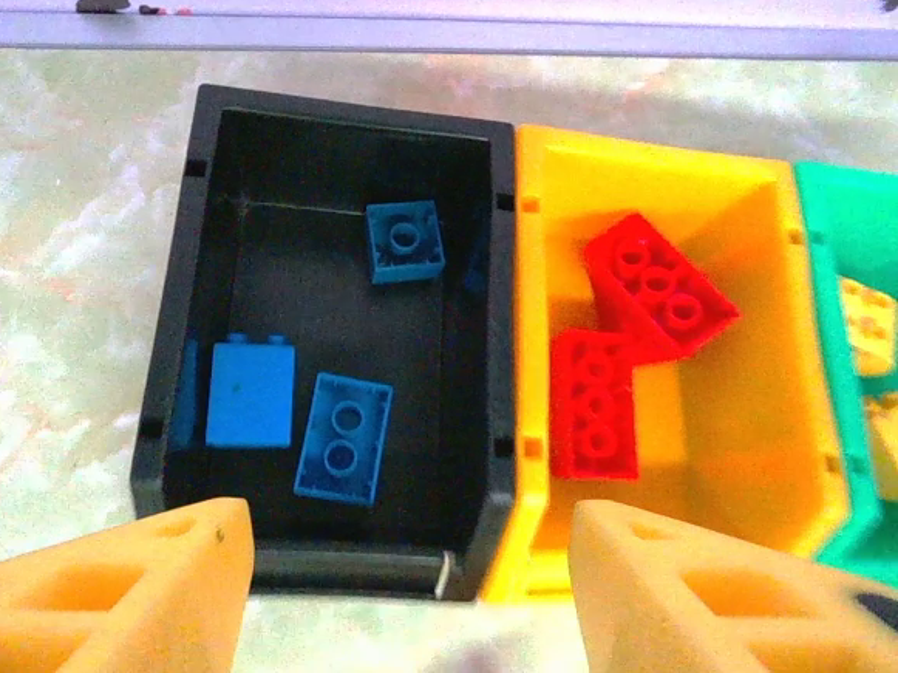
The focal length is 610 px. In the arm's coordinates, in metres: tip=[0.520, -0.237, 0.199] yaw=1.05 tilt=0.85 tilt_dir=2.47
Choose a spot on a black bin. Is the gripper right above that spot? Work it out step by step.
Black bin: pixel (285, 170)
Spot straight below the gripper: (344, 498)
Error right in the picture ≈ -0.033 m
Error up in the picture ≈ 0.132 m
Picture right, in the arm's axes = (cos(yaw), sin(yaw)) = (cos(1.05), sin(1.05)) = (0.498, 0.867)
Picture up, in the arm's axes = (-sin(yaw), cos(yaw)) = (-0.867, 0.498)
Move = error right × picture right + error up × picture up = -0.033 × (0.498, 0.867) + 0.132 × (-0.867, 0.498) = (-0.131, 0.037) m
Target = tip + move = (0.520, -0.237) + (-0.131, 0.037) = (0.389, -0.200) m
Distance to move = √((-0.131)² + 0.037²) = 0.136 m
Lined up (within 0.02 m)? 0.136 ≥ 0.02, so no
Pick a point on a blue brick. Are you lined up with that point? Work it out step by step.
Blue brick: pixel (405, 232)
Spot straight below the gripper: (344, 498)
Error right in the picture ≈ 0.022 m
Error up in the picture ≈ 0.116 m
Picture right, in the arm's axes = (cos(yaw), sin(yaw)) = (cos(1.05), sin(1.05)) = (0.498, 0.867)
Picture up, in the arm's axes = (-sin(yaw), cos(yaw)) = (-0.867, 0.498)
Move = error right × picture right + error up × picture up = 0.022 × (0.498, 0.867) + 0.116 × (-0.867, 0.498) = (-0.090, 0.077) m
Target = tip + move = (0.520, -0.237) + (-0.090, 0.077) = (0.430, -0.160) m
Distance to move = √((-0.090)² + 0.077²) = 0.118 m
Lined up (within 0.02 m)? 0.118 ≥ 0.02, so no
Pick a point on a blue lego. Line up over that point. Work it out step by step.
Blue lego: pixel (350, 409)
Spot straight below the gripper: (344, 498)
Error right in the picture ≈ 0.000 m
Error up in the picture ≈ 0.036 m
Picture right, in the arm's axes = (cos(yaw), sin(yaw)) = (cos(1.05), sin(1.05)) = (0.498, 0.867)
Picture up, in the arm's axes = (-sin(yaw), cos(yaw)) = (-0.867, 0.498)
Move = error right × picture right + error up × picture up = 0.000 × (0.498, 0.867) + 0.036 × (-0.867, 0.498) = (-0.031, 0.018) m
Target = tip + move = (0.520, -0.237) + (-0.031, 0.018) = (0.489, -0.219) m
Distance to move = √((-0.031)² + 0.018²) = 0.036 m
Lined up already (within 0.02 m)? 0.036 ≥ 0.02, so no
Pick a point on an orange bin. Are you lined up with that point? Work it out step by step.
Orange bin: pixel (738, 447)
Spot straight below the gripper: (344, 498)
Error right in the picture ≈ 0.164 m
Error up in the picture ≈ 0.023 m
Picture right, in the arm's axes = (cos(yaw), sin(yaw)) = (cos(1.05), sin(1.05)) = (0.498, 0.867)
Picture up, in the arm's axes = (-sin(yaw), cos(yaw)) = (-0.867, 0.498)
Move = error right × picture right + error up × picture up = 0.164 × (0.498, 0.867) + 0.023 × (-0.867, 0.498) = (0.062, 0.154) m
Target = tip + move = (0.520, -0.237) + (0.062, 0.154) = (0.582, -0.083) m
Distance to move = √(0.062² + 0.154²) = 0.166 m
Lined up (within 0.02 m)? 0.166 ≥ 0.02, so no
